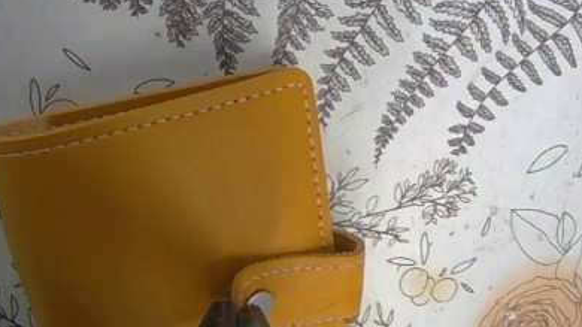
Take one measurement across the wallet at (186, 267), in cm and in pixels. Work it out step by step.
Real size ~ 8.2 cm
Endpoints: (30, 300), (350, 234)
Size in the image = sqrt((350 - 30)**2 + (300 - 234)**2) = 327 px
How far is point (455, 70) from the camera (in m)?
0.161
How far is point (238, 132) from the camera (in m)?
0.145
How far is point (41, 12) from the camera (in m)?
0.137
